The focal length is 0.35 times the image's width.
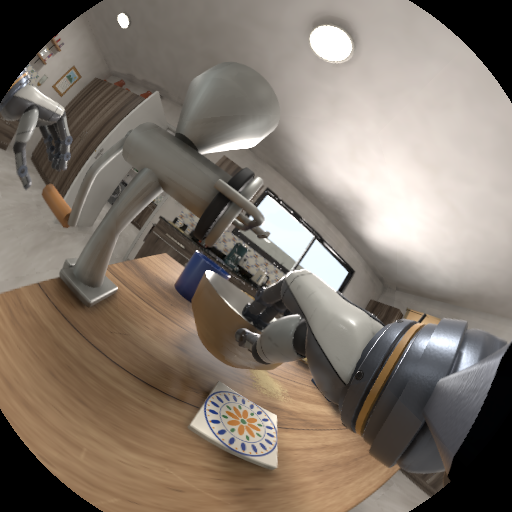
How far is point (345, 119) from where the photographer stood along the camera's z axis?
110.4 cm

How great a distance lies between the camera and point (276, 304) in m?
0.178

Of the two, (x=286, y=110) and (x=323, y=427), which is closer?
(x=323, y=427)

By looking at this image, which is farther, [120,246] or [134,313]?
[120,246]

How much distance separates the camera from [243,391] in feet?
0.705

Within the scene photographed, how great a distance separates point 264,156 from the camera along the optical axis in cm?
244.1

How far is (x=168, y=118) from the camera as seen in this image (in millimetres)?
2125

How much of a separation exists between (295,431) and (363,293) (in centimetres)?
380.8

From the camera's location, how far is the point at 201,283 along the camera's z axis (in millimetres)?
230

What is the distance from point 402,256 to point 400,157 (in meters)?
1.701

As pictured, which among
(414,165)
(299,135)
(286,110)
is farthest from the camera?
(299,135)

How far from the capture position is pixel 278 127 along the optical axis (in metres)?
1.710

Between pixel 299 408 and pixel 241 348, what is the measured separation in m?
0.208

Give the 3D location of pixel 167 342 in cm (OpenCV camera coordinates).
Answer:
(-12.6, 12.3, 21.4)

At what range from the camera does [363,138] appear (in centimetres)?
115.6

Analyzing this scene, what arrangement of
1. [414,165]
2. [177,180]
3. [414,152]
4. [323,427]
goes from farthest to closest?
[414,165], [414,152], [323,427], [177,180]

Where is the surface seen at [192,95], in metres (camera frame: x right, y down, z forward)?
(-0.077, -0.194, 0.146)

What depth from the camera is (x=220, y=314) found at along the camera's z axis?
0.186 metres

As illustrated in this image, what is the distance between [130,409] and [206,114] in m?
0.299

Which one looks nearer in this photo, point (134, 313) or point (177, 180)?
point (177, 180)

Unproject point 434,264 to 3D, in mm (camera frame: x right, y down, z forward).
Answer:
(2463, 117, 1603)

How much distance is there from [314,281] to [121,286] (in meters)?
0.297

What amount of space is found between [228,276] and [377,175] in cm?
182.5
